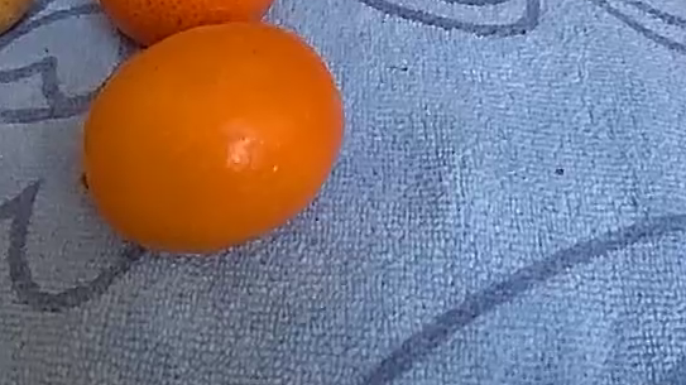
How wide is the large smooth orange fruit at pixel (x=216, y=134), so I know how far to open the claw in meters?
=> It measures about 0.043 meters.
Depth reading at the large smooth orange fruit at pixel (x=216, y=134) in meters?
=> The camera is 0.116 meters from the large smooth orange fruit at pixel (x=216, y=134).
